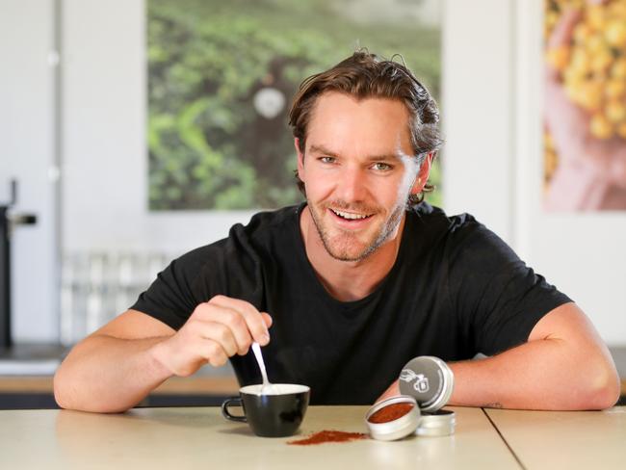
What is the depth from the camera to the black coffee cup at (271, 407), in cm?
142.9
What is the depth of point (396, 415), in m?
1.413
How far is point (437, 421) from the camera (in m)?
1.440
